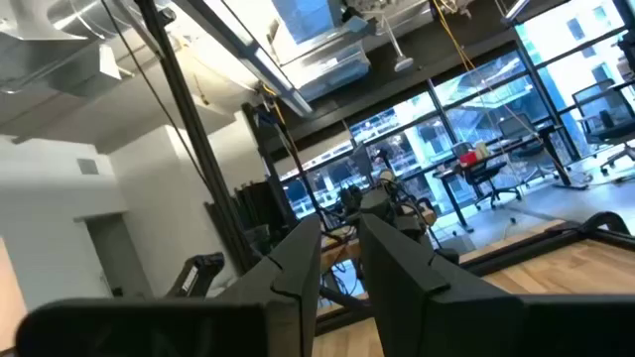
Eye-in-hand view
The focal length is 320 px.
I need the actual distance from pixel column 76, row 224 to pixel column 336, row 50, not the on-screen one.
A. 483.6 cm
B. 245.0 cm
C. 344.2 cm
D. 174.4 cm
C. 344.2 cm
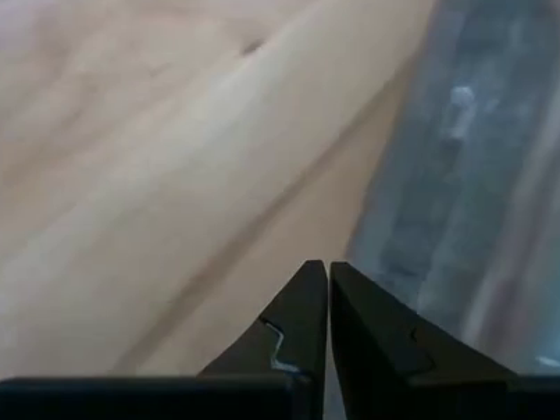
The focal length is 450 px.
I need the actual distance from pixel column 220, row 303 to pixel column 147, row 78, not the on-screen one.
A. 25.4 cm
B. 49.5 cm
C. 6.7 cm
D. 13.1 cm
C. 6.7 cm
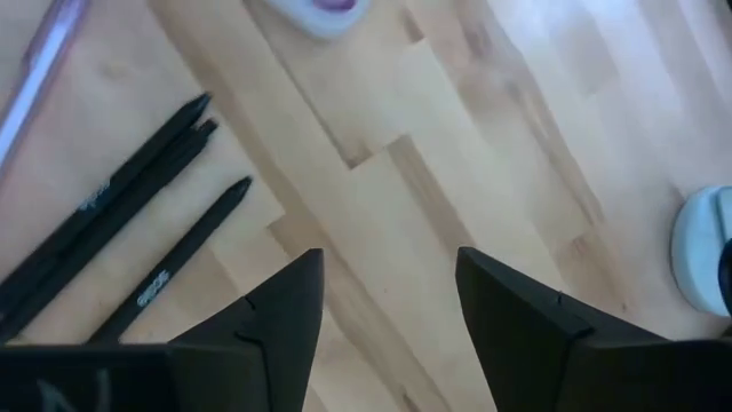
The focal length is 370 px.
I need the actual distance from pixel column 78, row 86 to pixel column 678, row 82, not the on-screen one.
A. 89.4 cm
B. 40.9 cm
B. 40.9 cm
